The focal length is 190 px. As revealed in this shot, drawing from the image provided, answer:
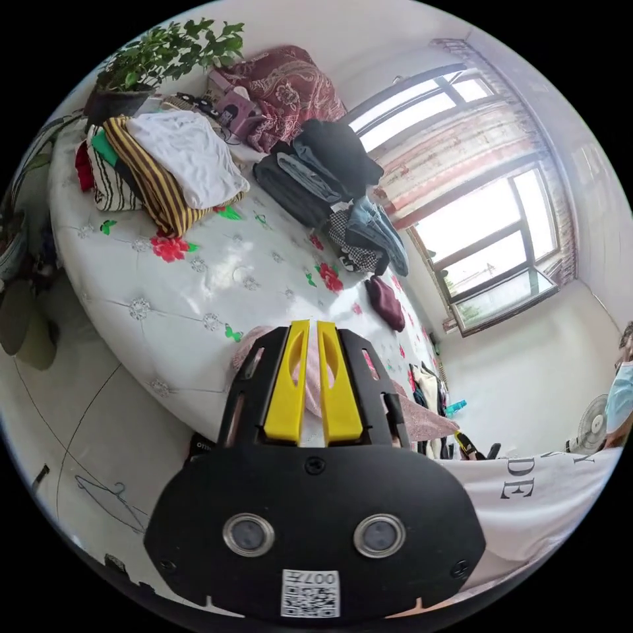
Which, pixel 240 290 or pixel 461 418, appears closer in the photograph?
pixel 240 290

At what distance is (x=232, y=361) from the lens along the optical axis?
1.146 feet

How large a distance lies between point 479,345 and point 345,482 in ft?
11.065

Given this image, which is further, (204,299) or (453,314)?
(453,314)

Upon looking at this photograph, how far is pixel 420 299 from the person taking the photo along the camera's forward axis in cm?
249.9

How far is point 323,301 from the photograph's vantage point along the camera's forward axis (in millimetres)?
711

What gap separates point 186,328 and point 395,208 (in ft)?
7.837

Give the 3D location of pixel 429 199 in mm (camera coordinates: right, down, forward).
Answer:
(1319, -1441, 1668)

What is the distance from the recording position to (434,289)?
234.0 cm

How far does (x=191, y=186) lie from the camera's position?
0.264m

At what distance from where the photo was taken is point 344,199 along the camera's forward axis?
86.7 centimetres

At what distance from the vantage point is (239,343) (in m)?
0.379

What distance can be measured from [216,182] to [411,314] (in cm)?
220.7

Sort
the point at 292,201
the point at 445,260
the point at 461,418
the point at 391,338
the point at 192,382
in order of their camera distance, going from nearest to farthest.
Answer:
the point at 192,382, the point at 292,201, the point at 391,338, the point at 461,418, the point at 445,260

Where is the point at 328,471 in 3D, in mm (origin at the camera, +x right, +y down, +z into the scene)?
(3, 45, 45)

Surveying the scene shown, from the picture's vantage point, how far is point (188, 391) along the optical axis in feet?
0.877

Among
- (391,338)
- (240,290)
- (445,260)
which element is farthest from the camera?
(445,260)

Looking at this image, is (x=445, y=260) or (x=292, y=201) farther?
(x=445, y=260)

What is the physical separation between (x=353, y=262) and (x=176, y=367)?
3.112ft

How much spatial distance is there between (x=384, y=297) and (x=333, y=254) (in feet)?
1.399

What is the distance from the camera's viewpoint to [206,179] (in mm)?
327

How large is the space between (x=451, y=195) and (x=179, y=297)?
263.9cm

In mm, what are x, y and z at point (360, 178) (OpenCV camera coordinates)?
(207, -697, 731)
